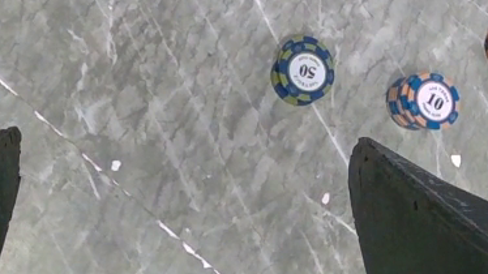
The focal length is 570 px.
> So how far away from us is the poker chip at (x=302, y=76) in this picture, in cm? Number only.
38.4
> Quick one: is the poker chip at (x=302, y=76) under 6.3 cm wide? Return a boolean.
True
